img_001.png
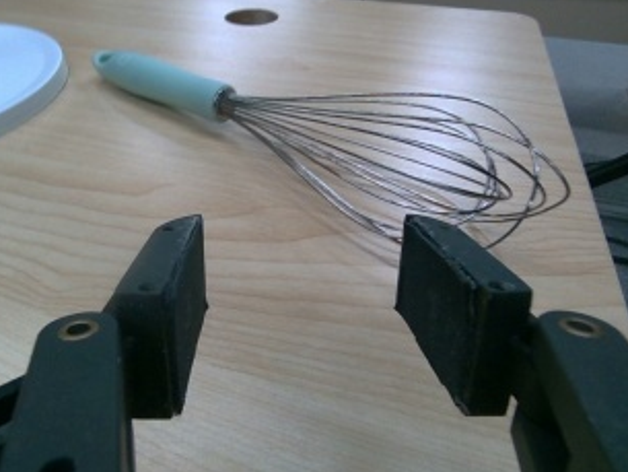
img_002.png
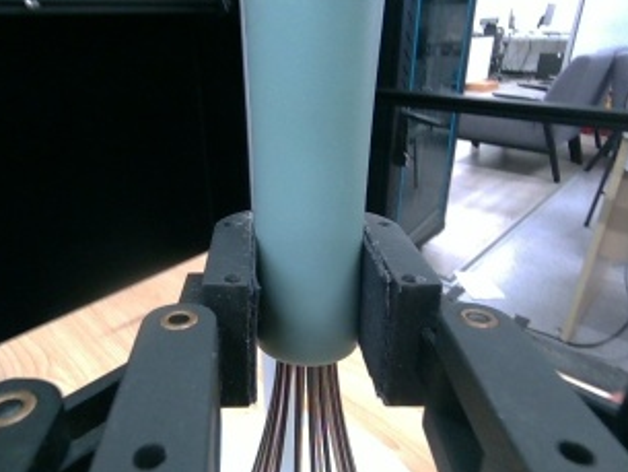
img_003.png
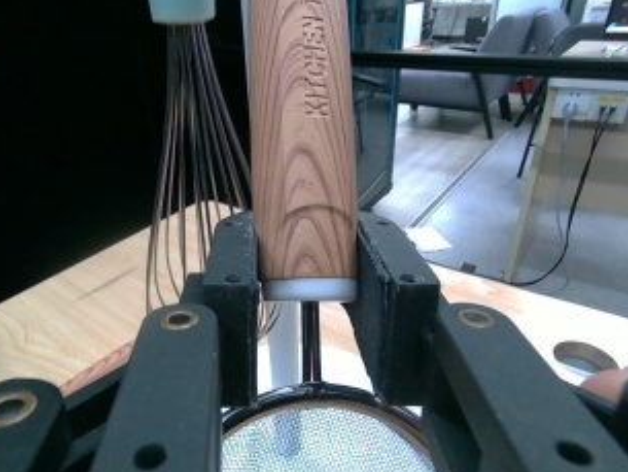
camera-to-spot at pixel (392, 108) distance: 214.7 cm.
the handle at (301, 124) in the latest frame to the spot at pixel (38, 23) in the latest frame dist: 120.0 cm.
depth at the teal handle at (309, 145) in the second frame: 8.0 cm.
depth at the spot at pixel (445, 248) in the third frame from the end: 8.6 cm.
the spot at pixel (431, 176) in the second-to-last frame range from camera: 204.7 cm.
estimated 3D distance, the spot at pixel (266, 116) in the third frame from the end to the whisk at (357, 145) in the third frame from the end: 5.6 cm.
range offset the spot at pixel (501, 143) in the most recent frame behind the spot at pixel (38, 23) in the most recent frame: 206.0 cm.
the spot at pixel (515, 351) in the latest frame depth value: 6.6 cm.
